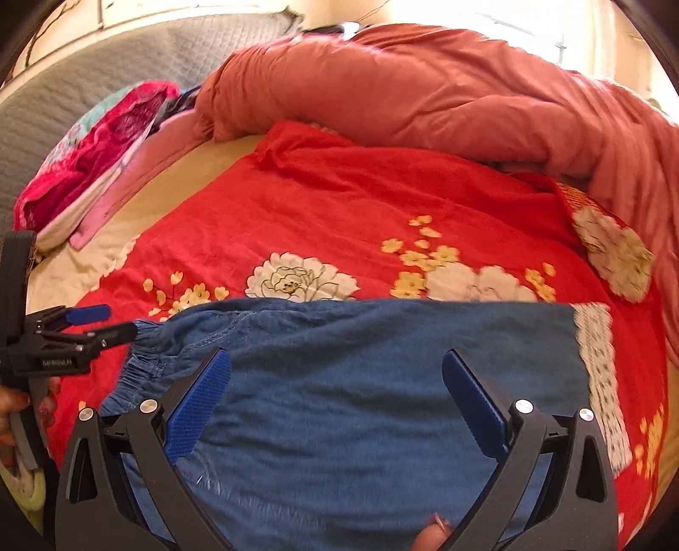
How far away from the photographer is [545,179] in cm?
27.8

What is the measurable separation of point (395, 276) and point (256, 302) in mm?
139

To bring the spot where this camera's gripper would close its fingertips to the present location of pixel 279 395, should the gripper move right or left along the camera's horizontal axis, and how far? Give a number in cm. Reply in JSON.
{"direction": "left", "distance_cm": 4.4}

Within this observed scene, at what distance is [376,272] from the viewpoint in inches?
10.40

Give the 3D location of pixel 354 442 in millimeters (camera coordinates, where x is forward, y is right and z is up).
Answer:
(150, 11, -110)

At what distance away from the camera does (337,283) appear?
25.6 centimetres

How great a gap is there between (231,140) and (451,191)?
58.7 cm

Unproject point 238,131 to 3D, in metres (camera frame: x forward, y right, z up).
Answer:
(0.580, -0.264, 0.394)

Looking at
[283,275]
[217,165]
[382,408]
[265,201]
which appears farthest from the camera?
[217,165]

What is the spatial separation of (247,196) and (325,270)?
20.0 centimetres

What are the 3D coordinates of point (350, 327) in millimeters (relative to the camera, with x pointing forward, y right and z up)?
(206, 11, -39)

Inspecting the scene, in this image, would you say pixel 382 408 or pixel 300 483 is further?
pixel 382 408

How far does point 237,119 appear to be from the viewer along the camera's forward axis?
0.532 meters

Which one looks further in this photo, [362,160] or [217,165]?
[217,165]

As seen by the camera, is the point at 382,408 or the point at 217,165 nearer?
the point at 382,408

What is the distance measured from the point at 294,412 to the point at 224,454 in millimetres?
63

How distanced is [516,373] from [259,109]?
652mm

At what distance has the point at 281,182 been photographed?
1.281 feet

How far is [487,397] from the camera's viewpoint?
2.74 inches

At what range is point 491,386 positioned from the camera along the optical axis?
2.90 inches

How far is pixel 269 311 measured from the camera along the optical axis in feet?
0.736

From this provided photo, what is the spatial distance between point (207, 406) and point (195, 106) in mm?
867

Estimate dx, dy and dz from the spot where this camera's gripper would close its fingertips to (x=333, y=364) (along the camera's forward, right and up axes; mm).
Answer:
(63, -4, -29)

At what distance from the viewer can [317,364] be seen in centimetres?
19.2

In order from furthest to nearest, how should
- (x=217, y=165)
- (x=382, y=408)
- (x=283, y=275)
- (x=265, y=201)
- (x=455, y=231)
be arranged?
(x=217, y=165) > (x=265, y=201) > (x=455, y=231) > (x=283, y=275) > (x=382, y=408)

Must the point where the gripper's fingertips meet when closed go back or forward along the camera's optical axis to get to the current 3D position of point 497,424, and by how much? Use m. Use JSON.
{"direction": "back", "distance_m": 0.070}

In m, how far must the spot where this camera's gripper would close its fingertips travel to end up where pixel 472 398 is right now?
0.070
